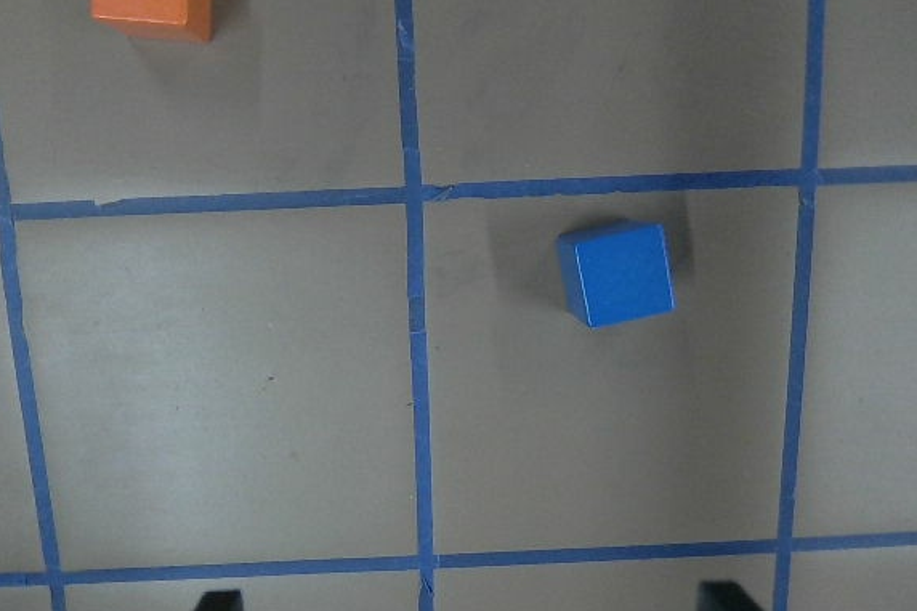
Question: Test item: indicate whether the blue block is located left or right of the gripper.
Answer: Right

Question: How far is the blue block beyond where the jaws currently end, along the gripper axis?
Answer: ~0.256 m

Question: For the hand to aim right at the blue block, up or down according to its camera?
Answer: Up

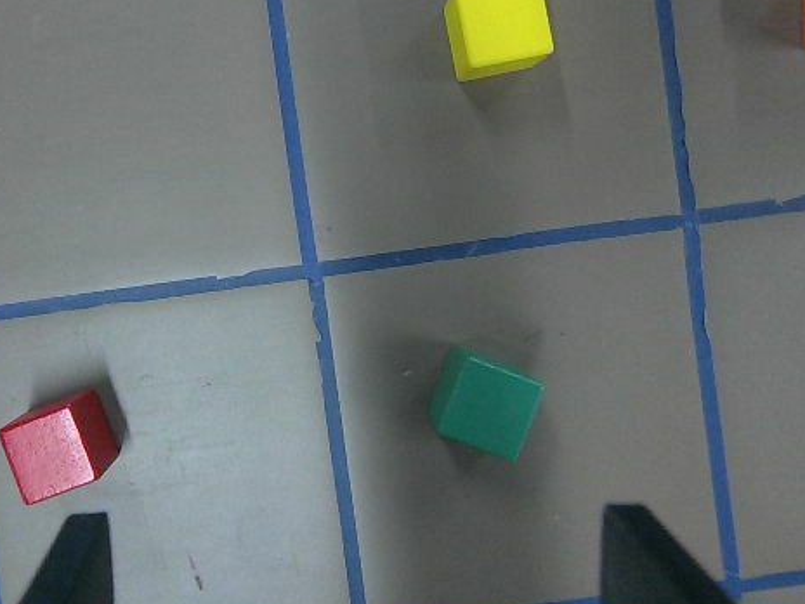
Question: Test item: indicate whether the red block at pixel (61, 446) is located left or right of the gripper.
Answer: Left

Question: How far is the yellow cube at pixel (497, 16) beyond where the jaws currently end, along the gripper axis?
Answer: ~0.322 m

Question: For the hand to aim right at the yellow cube at pixel (497, 16), up or down according to its camera?
Answer: Up

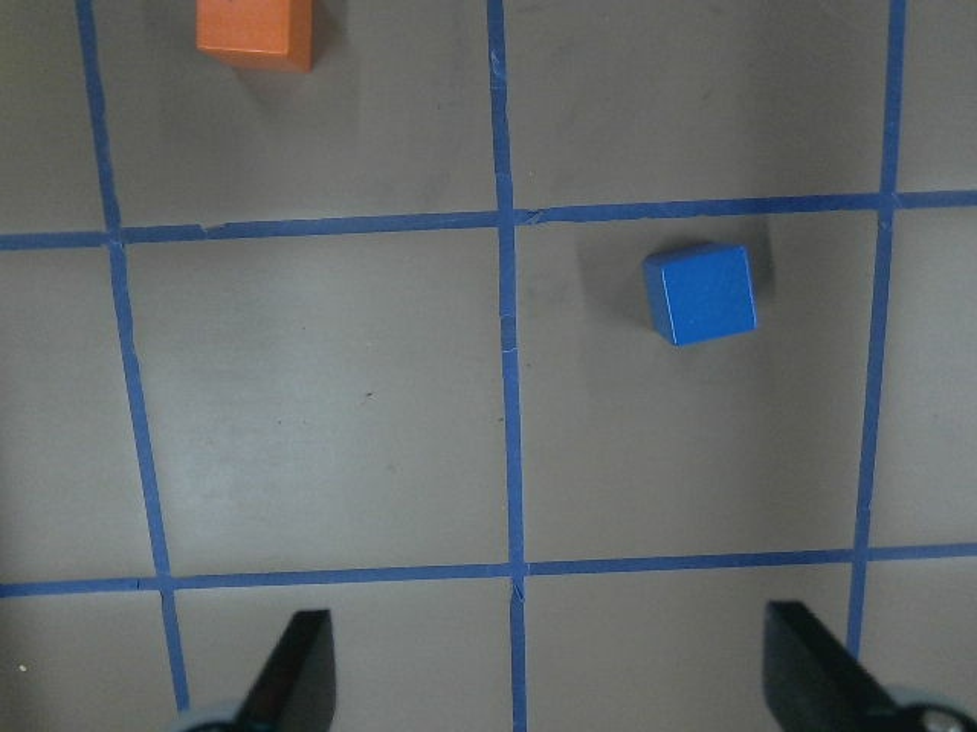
Question: Test item: indicate whether the blue block is located left or right of the gripper.
Answer: Right

Question: How far is the blue block beyond where the jaws currently end, along the gripper axis?
Answer: ~0.253 m

Question: For the hand to aim right at the blue block, up or down according to its camera?
Answer: Up

